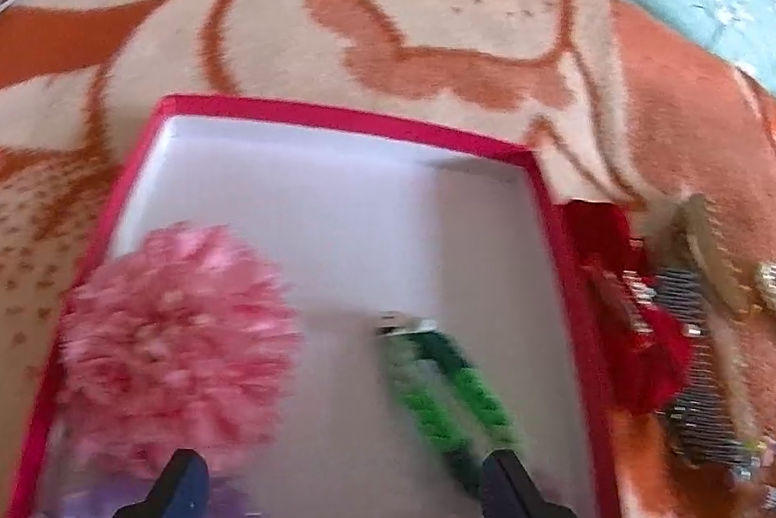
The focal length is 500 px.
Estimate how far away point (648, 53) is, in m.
0.369
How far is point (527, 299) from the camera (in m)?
0.232
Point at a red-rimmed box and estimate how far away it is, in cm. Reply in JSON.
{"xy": [574, 299], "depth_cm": 21.0}
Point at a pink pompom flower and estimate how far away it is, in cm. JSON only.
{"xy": [179, 331], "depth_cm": 14.9}
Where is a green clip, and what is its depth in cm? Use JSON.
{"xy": [448, 389], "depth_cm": 18.9}
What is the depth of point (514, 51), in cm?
35.0
